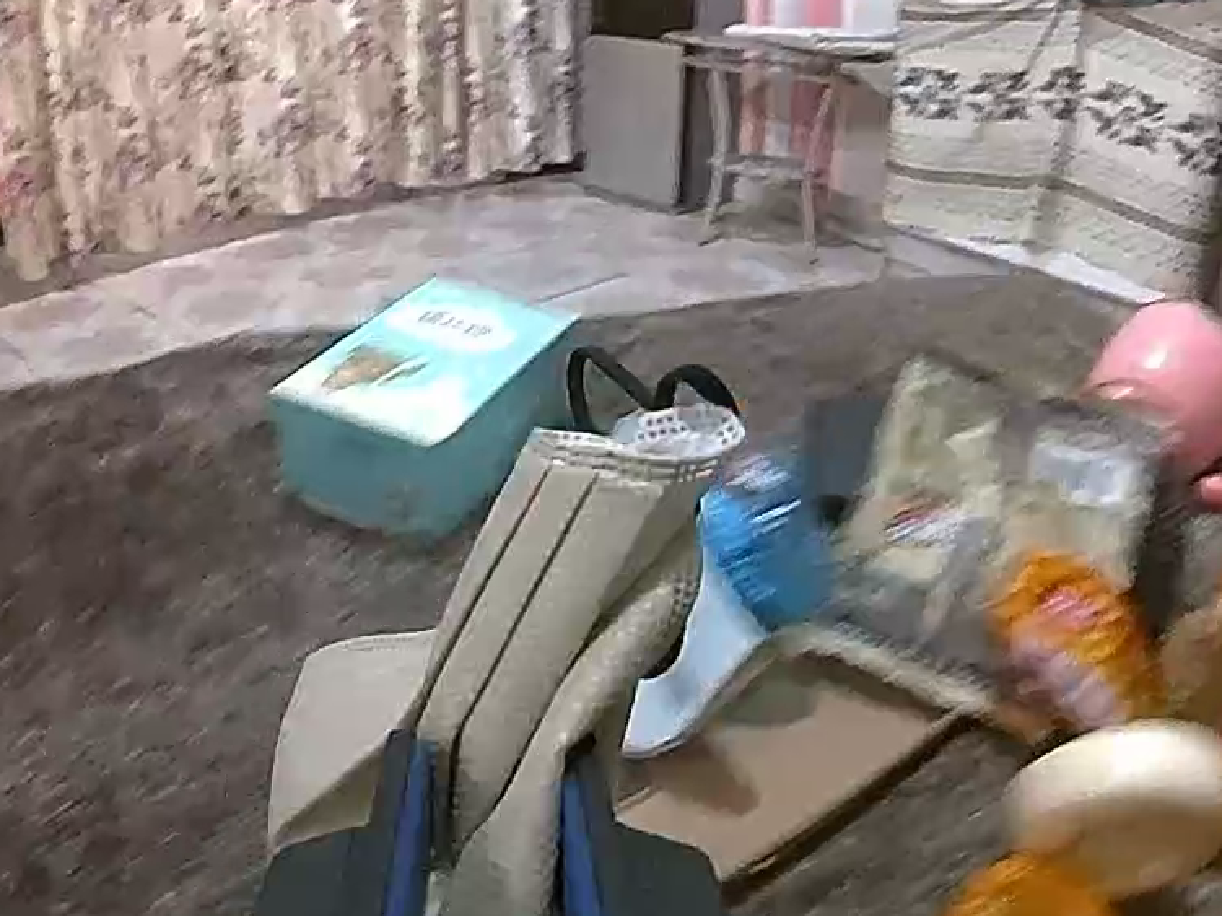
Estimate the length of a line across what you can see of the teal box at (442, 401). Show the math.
Actual size: about 12.9 cm
Endpoints: (304, 500), (565, 314)
Size in pixels = sqrt((565 - 304)^2 + (500 - 314)^2) = 320 px
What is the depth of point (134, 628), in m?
0.31
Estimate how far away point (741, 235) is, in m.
2.58
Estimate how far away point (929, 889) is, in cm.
22.4
